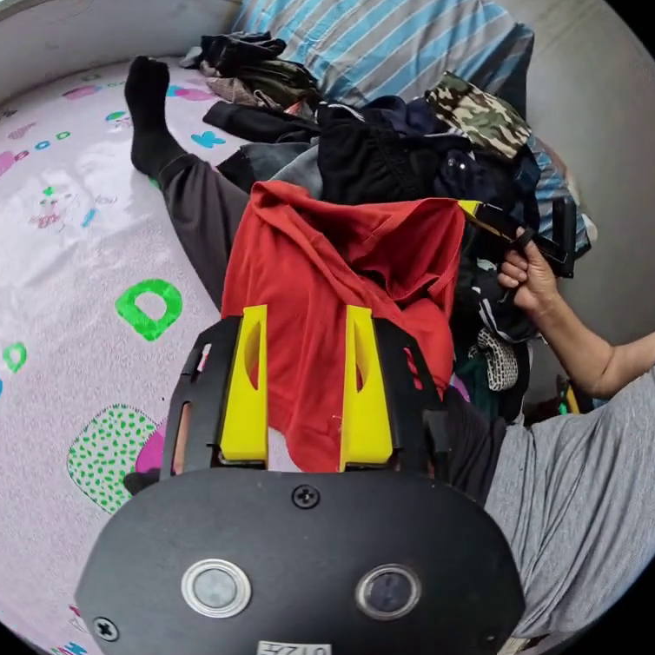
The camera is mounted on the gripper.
By my estimate, the spot at (344, 194) is 38.5 centimetres from the camera.
By my estimate, the spot at (379, 168) is 37.5 centimetres from the camera.
By my estimate, the spot at (120, 319) is 21.5 centimetres from the camera.
By my estimate, the spot at (117, 131) is 28.4 centimetres from the camera.
By my estimate, the spot at (148, 325) is 23.3 centimetres from the camera.
By my estimate, the spot at (166, 301) is 25.4 centimetres from the camera.
